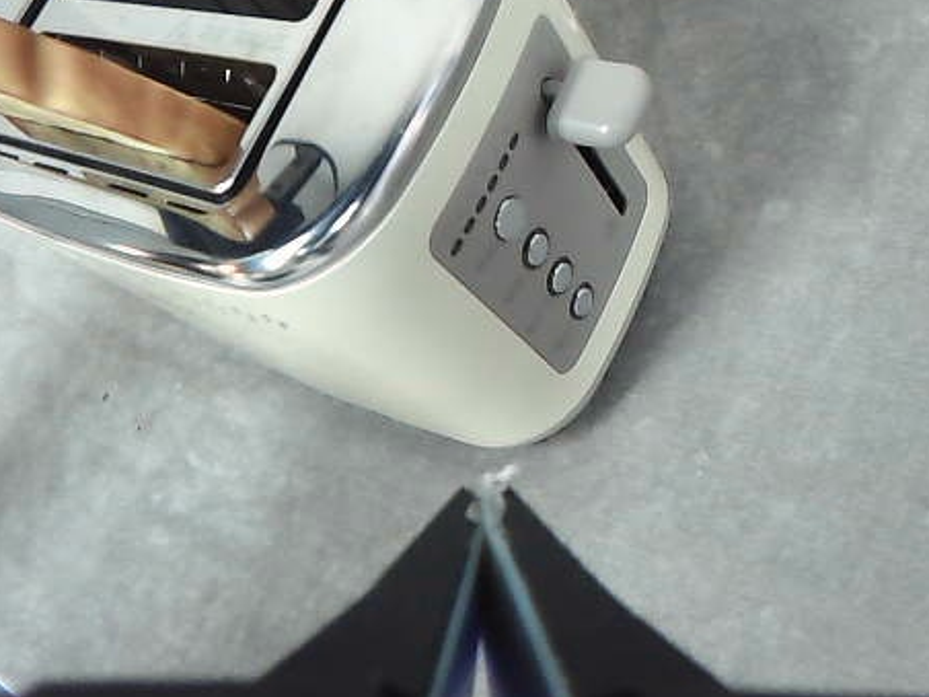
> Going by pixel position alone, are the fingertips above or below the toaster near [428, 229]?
below
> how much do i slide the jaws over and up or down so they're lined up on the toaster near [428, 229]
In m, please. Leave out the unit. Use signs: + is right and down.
[-0.019, -0.003]
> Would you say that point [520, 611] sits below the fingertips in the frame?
yes
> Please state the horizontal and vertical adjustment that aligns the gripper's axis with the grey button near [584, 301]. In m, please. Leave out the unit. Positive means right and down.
[0.033, 0.043]
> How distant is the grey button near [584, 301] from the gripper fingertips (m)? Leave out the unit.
0.216
